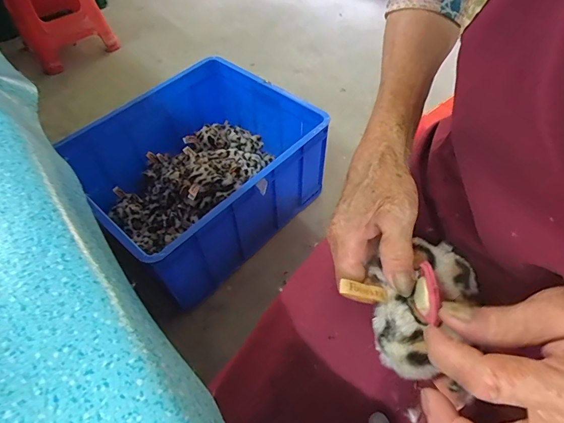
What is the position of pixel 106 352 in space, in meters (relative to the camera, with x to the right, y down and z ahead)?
(-0.072, 0.058, 0.148)

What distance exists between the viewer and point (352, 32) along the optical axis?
1.60 meters

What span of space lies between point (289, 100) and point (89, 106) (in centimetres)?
91.1

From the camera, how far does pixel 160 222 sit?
1.03 metres

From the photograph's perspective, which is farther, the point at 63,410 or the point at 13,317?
the point at 13,317

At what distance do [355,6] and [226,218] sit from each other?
4.713 feet

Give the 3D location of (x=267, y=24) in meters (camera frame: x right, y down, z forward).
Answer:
(-0.070, -0.899, 1.737)

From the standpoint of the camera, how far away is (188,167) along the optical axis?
1.00 meters

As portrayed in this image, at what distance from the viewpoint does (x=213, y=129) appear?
1.11 meters

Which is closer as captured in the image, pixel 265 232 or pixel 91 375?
pixel 91 375

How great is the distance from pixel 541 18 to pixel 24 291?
26.3 cm

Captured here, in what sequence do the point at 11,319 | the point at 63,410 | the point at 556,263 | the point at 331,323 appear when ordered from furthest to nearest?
the point at 331,323 → the point at 556,263 → the point at 11,319 → the point at 63,410

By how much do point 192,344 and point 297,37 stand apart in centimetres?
139.1

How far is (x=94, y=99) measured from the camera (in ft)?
4.76

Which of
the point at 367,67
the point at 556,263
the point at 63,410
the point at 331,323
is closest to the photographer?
the point at 63,410

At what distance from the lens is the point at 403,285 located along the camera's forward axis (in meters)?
0.25

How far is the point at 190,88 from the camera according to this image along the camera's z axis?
1075mm

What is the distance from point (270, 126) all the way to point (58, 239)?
100.7 cm

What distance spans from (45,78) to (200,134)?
84.0cm

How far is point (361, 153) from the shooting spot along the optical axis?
0.902 feet

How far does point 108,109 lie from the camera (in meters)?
1.54

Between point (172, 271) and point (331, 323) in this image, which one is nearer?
point (331, 323)

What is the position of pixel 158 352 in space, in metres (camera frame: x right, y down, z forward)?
(-0.053, 0.061, 0.156)
